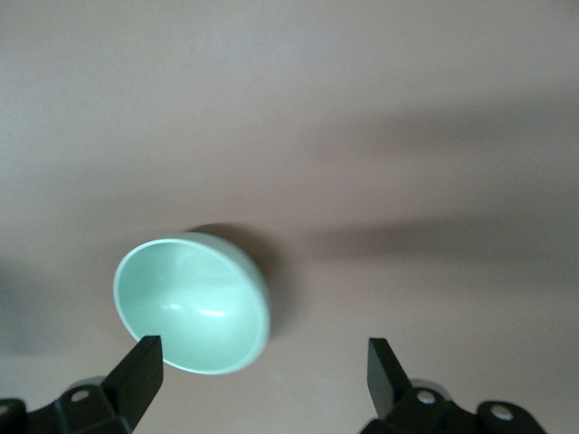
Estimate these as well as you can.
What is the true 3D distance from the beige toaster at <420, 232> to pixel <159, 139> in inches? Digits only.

not in view

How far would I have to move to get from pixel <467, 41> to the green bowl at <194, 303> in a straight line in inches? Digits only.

11.9

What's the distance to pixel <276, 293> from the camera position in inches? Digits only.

13.0

